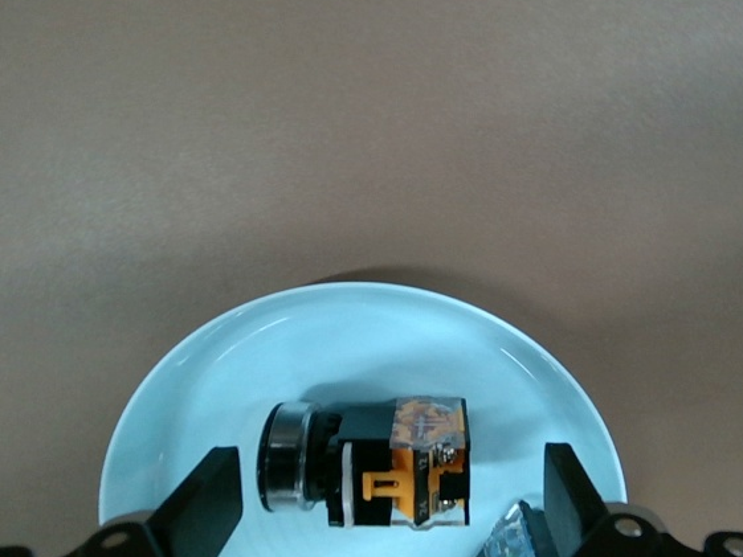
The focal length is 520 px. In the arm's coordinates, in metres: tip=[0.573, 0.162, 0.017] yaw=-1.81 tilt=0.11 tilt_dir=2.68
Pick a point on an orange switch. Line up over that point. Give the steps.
Orange switch: pixel (378, 463)
Spot straight below the gripper: (395, 454)
Offset right in the picture ≈ -0.005 m
Offset up in the picture ≈ 0.000 m
Picture right, in the arm's axes = (cos(yaw), sin(yaw)) = (cos(-1.81), sin(-1.81)) = (-0.237, -0.972)
Picture up, in the arm's axes = (-sin(yaw), cos(yaw)) = (0.972, -0.237)
Move = offset right × picture right + offset up × picture up = -0.005 × (-0.237, -0.972) + 0.000 × (0.972, -0.237) = (0.001, 0.005) m
Goal = tip + move = (0.573, 0.162) + (0.001, 0.005) = (0.574, 0.167) m
Length of the move = √(0.001² + 0.005²) = 0.005 m
Lined up before the move (within 0.02 m)? 0.005 < 0.02, so yes
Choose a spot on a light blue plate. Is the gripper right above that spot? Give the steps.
Light blue plate: pixel (200, 376)
Spot straight below the gripper: (395, 454)
Offset right in the picture ≈ -0.074 m
Offset up in the picture ≈ 0.016 m
Picture right, in the arm's axes = (cos(yaw), sin(yaw)) = (cos(-1.81), sin(-1.81)) = (-0.237, -0.972)
Picture up, in the arm's axes = (-sin(yaw), cos(yaw)) = (0.972, -0.237)
Move = offset right × picture right + offset up × picture up = -0.074 × (-0.237, -0.972) + 0.016 × (0.972, -0.237) = (0.033, 0.068) m
Goal = tip + move = (0.573, 0.162) + (0.033, 0.068) = (0.606, 0.230) m
Length of the move = √(0.033² + 0.068²) = 0.076 m
Lined up (within 0.02 m)? 0.076 ≥ 0.02, so no
